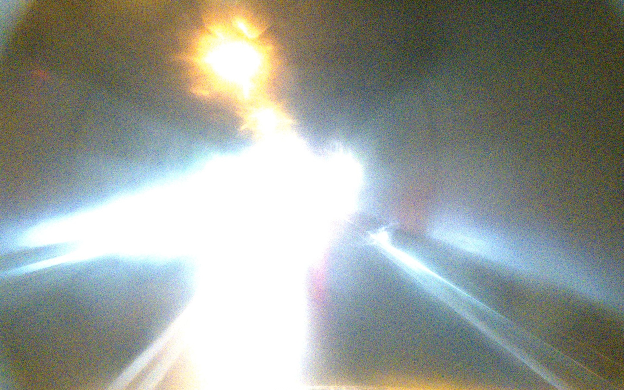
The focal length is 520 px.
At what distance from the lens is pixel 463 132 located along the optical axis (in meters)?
12.6

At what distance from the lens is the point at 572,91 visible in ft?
24.6

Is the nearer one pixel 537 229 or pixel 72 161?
pixel 537 229

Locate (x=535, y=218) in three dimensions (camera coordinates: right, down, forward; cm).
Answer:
(356, 42, 858)

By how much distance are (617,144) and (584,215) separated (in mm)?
1079

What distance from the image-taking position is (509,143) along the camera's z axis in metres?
9.86

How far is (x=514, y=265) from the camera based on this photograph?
9.00m

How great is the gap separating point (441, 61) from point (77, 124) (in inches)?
411

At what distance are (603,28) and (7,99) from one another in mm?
11441

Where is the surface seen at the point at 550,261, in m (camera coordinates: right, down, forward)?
(3.47, 0.99, 7.79)

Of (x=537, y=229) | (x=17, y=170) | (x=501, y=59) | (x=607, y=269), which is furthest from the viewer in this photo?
(x=17, y=170)

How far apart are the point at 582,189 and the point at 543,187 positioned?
1289 mm

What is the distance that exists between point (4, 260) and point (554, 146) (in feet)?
34.1

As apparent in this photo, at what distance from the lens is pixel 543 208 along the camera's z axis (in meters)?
8.51

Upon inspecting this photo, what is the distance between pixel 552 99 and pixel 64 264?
945 centimetres

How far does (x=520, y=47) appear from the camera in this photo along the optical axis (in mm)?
8859

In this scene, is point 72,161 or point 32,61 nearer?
point 32,61

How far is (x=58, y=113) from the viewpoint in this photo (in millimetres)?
13930

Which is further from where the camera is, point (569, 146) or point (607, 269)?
point (569, 146)

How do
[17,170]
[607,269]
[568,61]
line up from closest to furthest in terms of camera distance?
[607,269], [568,61], [17,170]

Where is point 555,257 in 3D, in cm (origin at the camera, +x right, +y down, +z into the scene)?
(351, 91, 772)

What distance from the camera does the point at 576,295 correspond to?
6.75 metres

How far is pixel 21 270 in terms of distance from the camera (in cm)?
930
